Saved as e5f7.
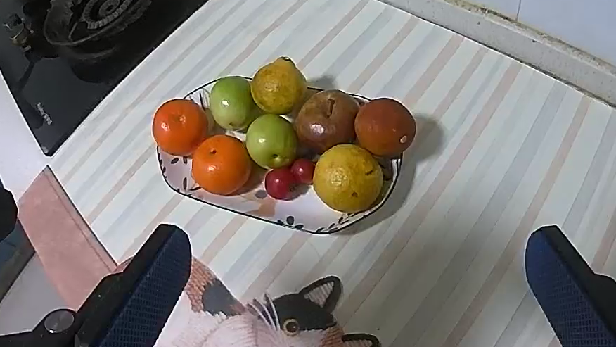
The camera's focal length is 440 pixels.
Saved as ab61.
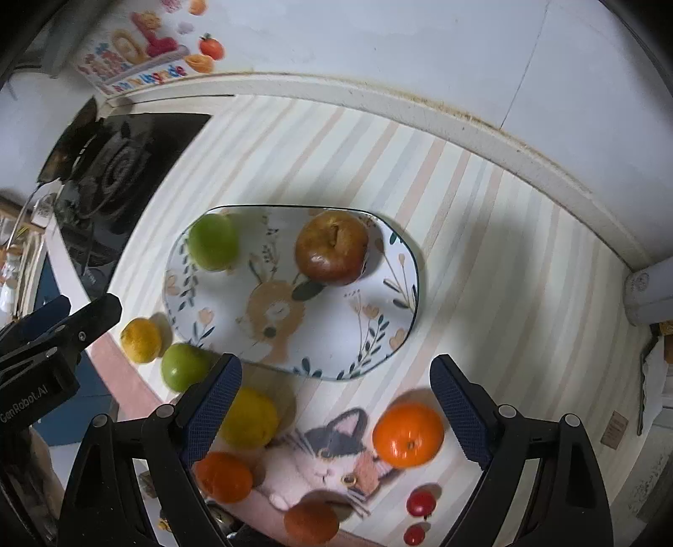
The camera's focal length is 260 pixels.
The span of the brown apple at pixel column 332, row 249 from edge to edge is 5.7cm.
